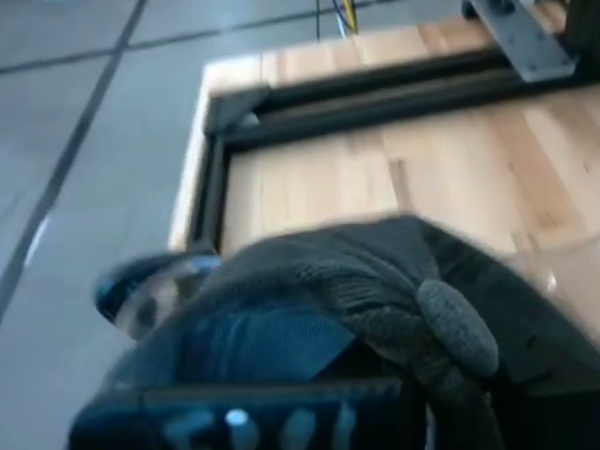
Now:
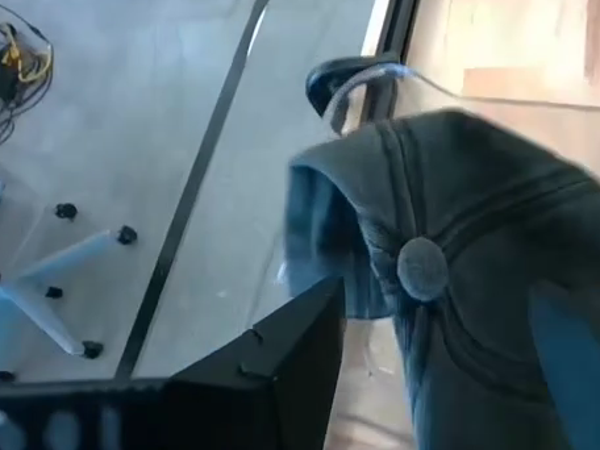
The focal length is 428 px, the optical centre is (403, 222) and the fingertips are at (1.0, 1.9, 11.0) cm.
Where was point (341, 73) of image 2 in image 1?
[141, 273]
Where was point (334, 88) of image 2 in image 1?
[132, 289]
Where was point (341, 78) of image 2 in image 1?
[141, 277]
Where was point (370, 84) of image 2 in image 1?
[180, 284]
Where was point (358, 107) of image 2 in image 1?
[170, 305]
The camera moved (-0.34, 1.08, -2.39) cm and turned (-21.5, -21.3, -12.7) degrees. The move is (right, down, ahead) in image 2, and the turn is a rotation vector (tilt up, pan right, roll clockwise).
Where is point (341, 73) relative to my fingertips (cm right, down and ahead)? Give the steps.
Same point in image 1: (141, 273)
Lens distortion: small
With the camera's turn undone = (141, 273) rotated by (21.5, 21.3, 12.7) degrees = (333, 76)
Parallax in x = 333 − 341 = -8 px, too small to triangulate
Estimated depth ≈ 32.9 cm
Right of the camera = (x − centre x) × depth / focal length = (341 − 403) × 32.9 / 428 = -4.8 cm
Down from the camera = (y − centre y) × depth / focal length = (73 − 222) × 32.9 / 428 = -11.5 cm
Offset = (right, down, depth) − fingertips = (-4.8, -11.5, 32.9) − (1.0, 1.9, 11.0) = (-5.8, -13.4, 21.9) cm
Is that point where the fingertips would close? no
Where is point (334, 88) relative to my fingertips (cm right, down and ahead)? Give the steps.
Same point in image 1: (132, 289)
Lens distortion: small
With the camera's turn undone = (132, 289) rotated by (21.5, 21.3, 12.7) degrees = (325, 89)
Parallax in x = 325 − 334 = -9 px, too small to triangulate
Estimated depth ≈ 33.8 cm
Right of the camera = (x − centre x) × depth / focal length = (334 − 403) × 33.8 / 428 = -5.4 cm
Down from the camera = (y − centre y) × depth / focal length = (88 − 222) × 33.8 / 428 = -10.6 cm
Offset = (right, down, depth) − fingertips = (-5.4, -10.6, 33.8) − (1.0, 1.9, 11.0) = (-6.4, -12.5, 22.8) cm
Is that point where the fingertips would close? no
